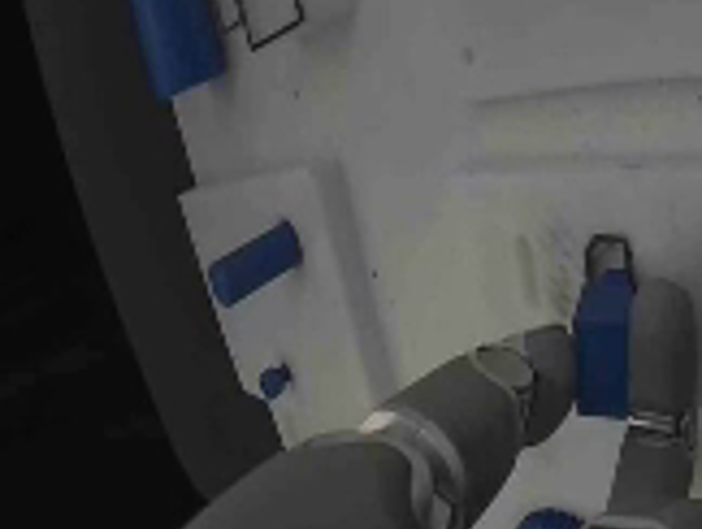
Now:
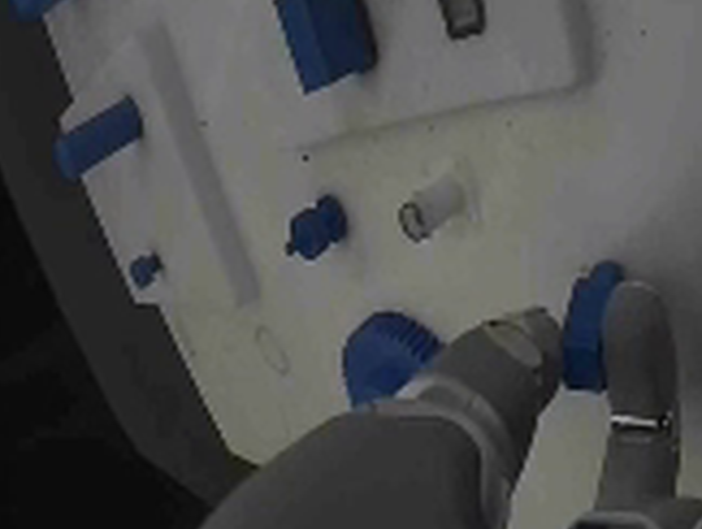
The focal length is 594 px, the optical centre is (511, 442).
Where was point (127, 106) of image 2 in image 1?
[285, 232]
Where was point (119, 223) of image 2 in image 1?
[244, 327]
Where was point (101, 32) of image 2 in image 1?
[249, 134]
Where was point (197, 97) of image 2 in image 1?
[372, 250]
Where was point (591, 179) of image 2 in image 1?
out of view
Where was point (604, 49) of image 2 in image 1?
out of view
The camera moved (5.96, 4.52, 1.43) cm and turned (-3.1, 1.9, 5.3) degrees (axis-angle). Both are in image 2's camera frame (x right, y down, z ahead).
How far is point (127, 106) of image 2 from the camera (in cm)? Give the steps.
Match in image 1: (285, 232)
Lens distortion: too large to triangulate
Estimated depth ≈ 20.9 cm
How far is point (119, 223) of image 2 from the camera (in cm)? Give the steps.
Match in image 1: (244, 327)
Lens distortion: too large to triangulate
Estimated depth ≈ 28.6 cm
